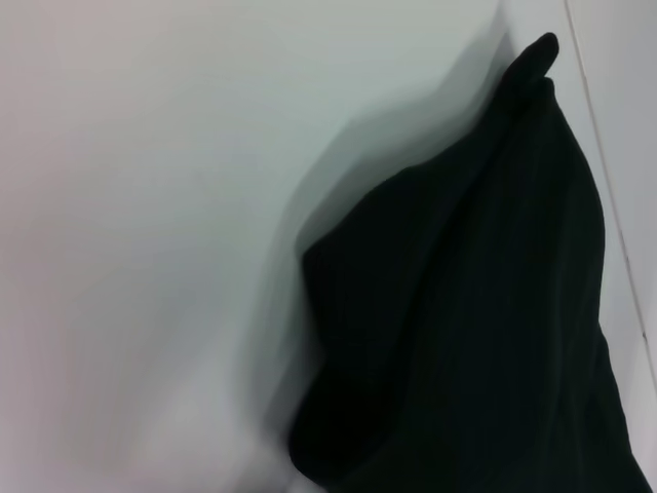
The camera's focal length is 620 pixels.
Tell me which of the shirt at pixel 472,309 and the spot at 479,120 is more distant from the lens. the spot at 479,120
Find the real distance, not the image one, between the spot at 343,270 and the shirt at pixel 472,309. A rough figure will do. 6cm
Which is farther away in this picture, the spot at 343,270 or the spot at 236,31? the spot at 343,270
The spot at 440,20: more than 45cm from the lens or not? no
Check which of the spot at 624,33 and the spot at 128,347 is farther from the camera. the spot at 624,33
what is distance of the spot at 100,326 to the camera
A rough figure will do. 14cm
